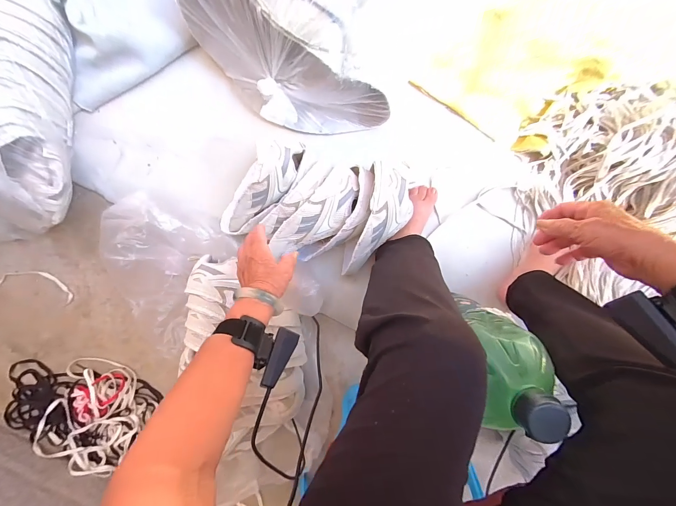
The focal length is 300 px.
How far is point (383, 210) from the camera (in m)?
0.53
